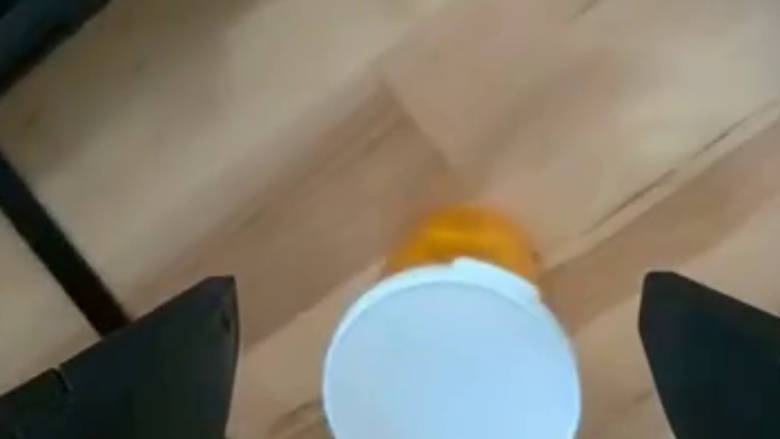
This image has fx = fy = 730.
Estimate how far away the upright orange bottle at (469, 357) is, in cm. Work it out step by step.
Actual span ≈ 4.5 cm
Edge pixels: (323, 413), (560, 323)
Span in pixels = √((560 - 323)² + (413 - 323)²) = 254 px
Distance from the camera = focal length · actual span / span in pixels = 730 · 4.5 / 254 = 12.9 cm
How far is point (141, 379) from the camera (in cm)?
7.3
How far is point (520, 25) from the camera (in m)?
0.181
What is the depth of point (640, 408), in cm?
19.4
